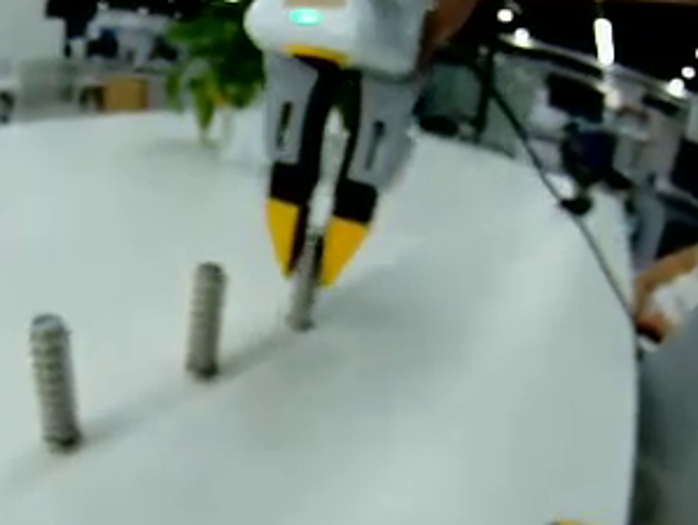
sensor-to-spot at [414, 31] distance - 0.199 m
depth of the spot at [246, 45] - 0.642 m
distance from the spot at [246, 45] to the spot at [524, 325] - 0.521 m
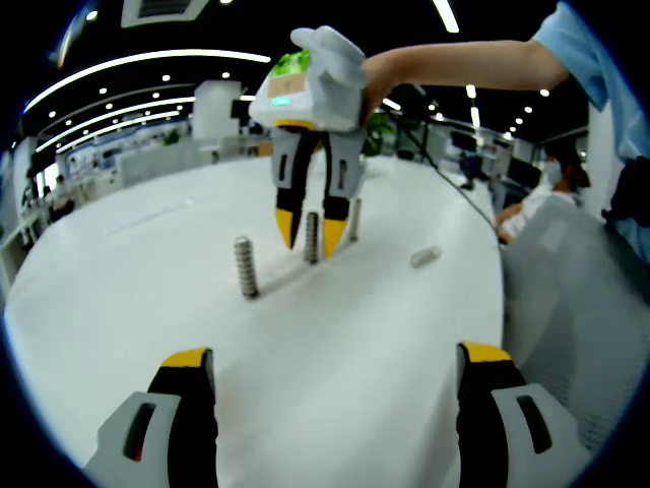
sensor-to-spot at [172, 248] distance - 0.240 m
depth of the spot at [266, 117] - 0.114 m
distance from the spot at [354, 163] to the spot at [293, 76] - 0.091 m
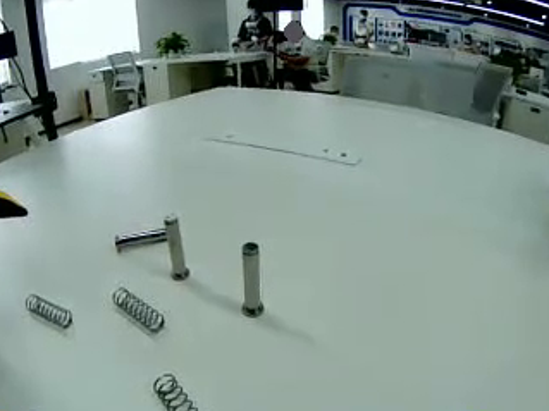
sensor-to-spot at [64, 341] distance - 0.230 m
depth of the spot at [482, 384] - 0.197 m
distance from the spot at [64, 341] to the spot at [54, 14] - 5.049 m
